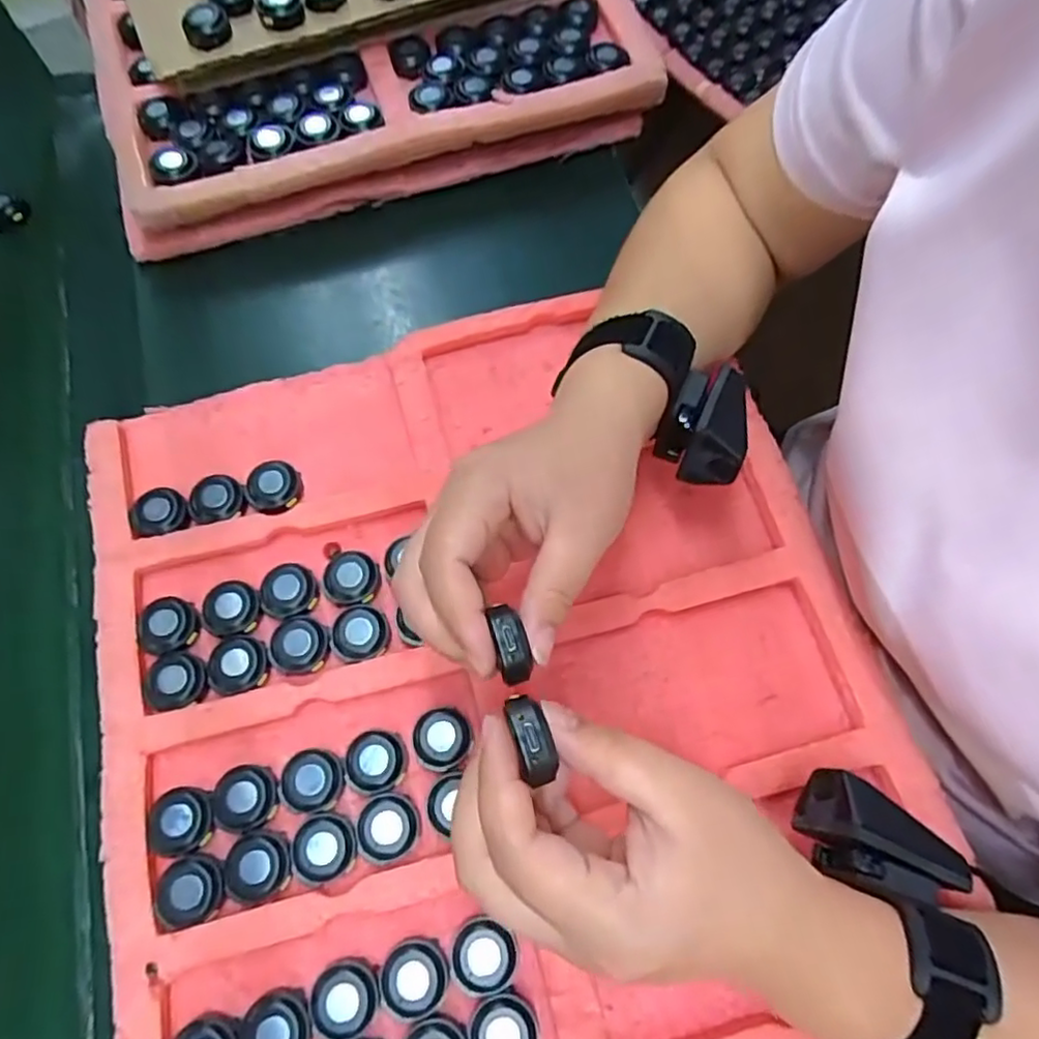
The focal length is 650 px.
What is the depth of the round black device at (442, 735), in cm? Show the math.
Endpoints: (443, 707), (443, 772)
Actual size ≈ 3.2 cm
Size in the image = 772 − 707 = 65 px
Depth = focal length × actual size ÷ size in the image = 650 × 3.2 ÷ 65 = 32.0 cm
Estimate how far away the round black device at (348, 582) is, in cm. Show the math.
Endpoints: (322, 578), (380, 578)
Actual size ≈ 3.1 cm
Size in the image = 380 − 322 = 58 px
Depth = focal length × actual size ÷ size in the image = 650 × 3.1 ÷ 58 = 34.7 cm
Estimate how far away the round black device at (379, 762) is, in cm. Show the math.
Endpoints: (374, 730), (374, 793)
Actual size ≈ 3.1 cm
Size in the image = 793 − 730 = 63 px
Depth = focal length × actual size ÷ size in the image = 650 × 3.1 ÷ 63 = 32.0 cm
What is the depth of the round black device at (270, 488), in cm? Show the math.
Endpoints: (245, 488), (303, 488)
Actual size ≈ 3.3 cm
Size in the image = 303 − 245 = 58 px
Depth = focal length × actual size ÷ size in the image = 650 × 3.3 ÷ 58 = 37.0 cm
